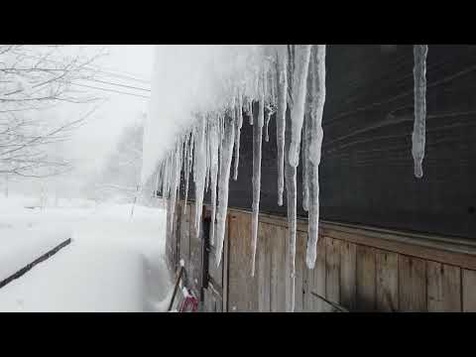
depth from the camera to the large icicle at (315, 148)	131.2 cm.
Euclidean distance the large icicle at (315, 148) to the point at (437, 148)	41.0 cm.
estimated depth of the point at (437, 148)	114.4 cm.
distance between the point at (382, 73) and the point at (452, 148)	35.4 cm.
